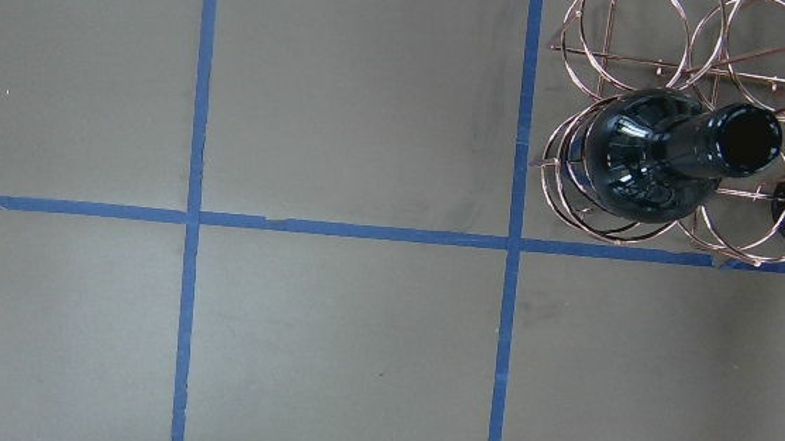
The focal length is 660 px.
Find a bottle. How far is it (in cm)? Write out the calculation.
Pixel: (651, 157)
Edge pixels: (638, 92), (705, 199)
Apparent span = sqrt((705 - 638)^2 + (199 - 92)^2) = 126 px
Actual span: about 6.5 cm
Depth = focal length * actual span / apparent span = 660 * 6.5 / 126 = 34.0 cm
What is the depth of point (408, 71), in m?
0.494
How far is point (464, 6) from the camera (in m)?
0.492
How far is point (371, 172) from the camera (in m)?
0.498
